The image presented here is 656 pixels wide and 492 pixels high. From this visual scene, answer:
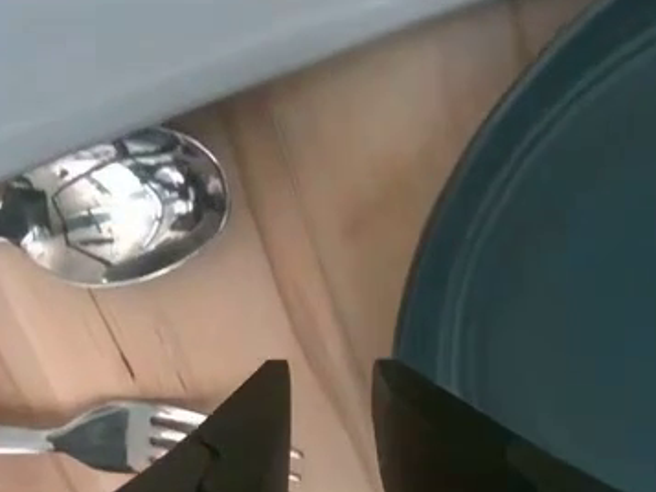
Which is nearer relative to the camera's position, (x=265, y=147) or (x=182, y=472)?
(x=182, y=472)

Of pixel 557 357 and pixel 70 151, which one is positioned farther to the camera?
pixel 557 357

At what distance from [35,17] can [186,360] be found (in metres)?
0.093

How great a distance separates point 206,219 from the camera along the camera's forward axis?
5.48 inches

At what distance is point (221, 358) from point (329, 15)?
92mm

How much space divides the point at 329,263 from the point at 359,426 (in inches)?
2.02

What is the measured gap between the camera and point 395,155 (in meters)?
0.150

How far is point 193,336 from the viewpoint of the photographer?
0.159 meters

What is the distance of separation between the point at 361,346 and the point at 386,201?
41 mm

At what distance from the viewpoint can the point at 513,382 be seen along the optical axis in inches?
6.25

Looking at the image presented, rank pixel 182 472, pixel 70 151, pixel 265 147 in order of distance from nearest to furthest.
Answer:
pixel 182 472 → pixel 70 151 → pixel 265 147

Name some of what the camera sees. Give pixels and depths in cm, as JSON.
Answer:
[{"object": "teal-handled spoon", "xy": [116, 202], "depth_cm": 13.2}, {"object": "dark teal plate", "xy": [640, 259], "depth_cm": 15.5}]

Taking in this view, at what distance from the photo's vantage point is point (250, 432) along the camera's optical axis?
73mm

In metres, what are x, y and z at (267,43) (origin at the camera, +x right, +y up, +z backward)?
(-0.012, 0.041, -0.121)

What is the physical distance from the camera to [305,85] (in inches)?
5.61

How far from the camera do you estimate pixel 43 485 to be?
16.9 cm

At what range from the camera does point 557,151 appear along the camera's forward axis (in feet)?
0.467

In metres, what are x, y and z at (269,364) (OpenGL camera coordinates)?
(-0.010, -0.020, -0.101)
